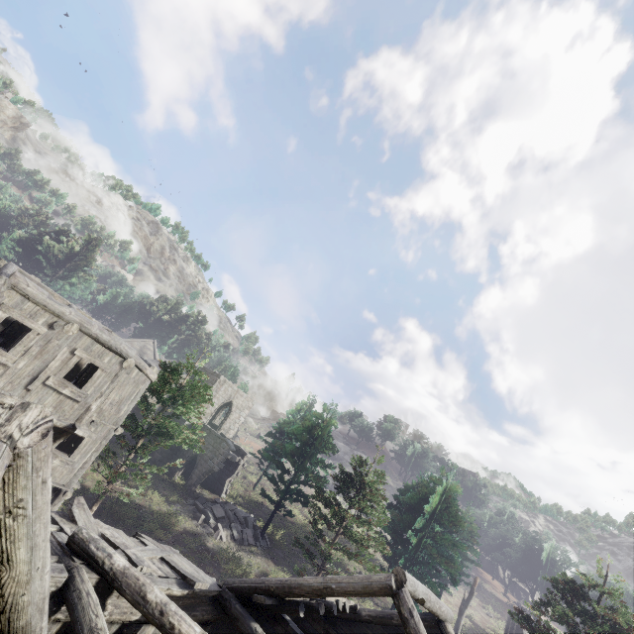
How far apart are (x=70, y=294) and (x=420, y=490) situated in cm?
6184

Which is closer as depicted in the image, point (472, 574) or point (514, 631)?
point (514, 631)

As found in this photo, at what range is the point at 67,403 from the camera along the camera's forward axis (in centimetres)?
1091

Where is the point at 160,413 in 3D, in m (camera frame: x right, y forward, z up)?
(-8.41, 17.09, -5.21)

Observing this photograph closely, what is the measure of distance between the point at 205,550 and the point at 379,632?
12474 mm

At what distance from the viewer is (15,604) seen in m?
2.79

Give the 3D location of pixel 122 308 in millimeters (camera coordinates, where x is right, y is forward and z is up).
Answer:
(-39876, 64938, 1725)

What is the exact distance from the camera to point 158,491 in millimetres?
24219

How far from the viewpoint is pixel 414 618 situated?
7.17 meters

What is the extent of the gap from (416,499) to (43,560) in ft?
94.4

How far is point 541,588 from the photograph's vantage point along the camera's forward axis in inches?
1966

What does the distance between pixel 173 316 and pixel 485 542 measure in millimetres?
78144

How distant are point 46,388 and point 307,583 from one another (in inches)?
398

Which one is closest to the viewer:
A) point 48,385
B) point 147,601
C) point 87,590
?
point 87,590

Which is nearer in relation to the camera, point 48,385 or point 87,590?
point 87,590

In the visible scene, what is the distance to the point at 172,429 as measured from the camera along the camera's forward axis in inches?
666

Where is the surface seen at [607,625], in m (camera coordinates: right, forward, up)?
(16.11, 17.56, -17.10)

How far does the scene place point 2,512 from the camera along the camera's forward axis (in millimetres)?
2172

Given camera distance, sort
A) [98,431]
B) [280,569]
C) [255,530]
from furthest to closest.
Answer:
[255,530], [280,569], [98,431]

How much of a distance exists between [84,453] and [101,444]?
2.09 feet

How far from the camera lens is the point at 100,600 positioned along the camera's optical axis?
661 cm

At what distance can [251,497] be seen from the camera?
3198cm
